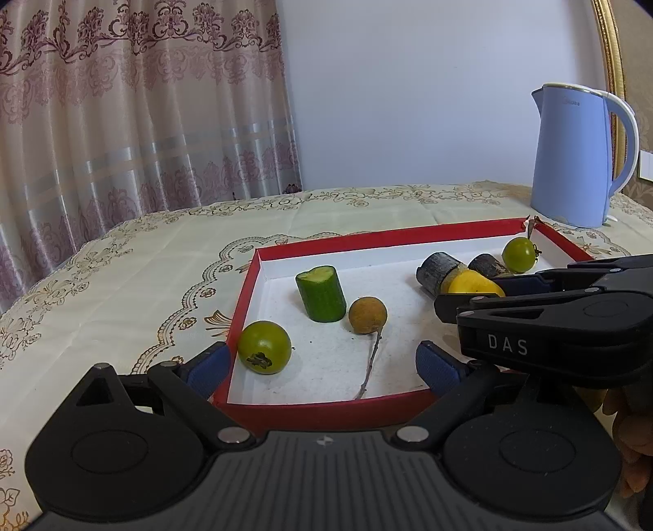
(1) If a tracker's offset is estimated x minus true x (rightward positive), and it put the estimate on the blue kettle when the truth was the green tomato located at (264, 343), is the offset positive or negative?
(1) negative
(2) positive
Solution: 2
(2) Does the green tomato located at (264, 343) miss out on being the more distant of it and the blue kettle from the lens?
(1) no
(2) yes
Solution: 2
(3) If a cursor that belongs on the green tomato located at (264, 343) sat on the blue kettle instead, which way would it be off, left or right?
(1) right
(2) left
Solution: 1
